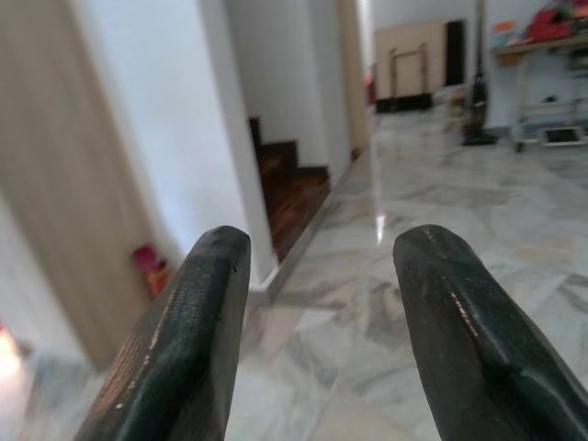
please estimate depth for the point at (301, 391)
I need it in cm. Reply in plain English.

The point at (301, 391) is at a depth of 100.9 cm.

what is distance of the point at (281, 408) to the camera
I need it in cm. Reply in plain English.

The distance from the camera to the point at (281, 408) is 97.7 cm.

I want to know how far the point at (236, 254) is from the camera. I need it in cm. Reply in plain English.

In camera coordinates, the point at (236, 254) has a depth of 8.5 cm.

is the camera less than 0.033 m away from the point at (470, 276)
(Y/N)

N

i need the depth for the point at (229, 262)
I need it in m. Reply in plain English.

In this image, the depth of the point at (229, 262) is roughly 0.078 m.

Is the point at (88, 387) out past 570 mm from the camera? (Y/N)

Y

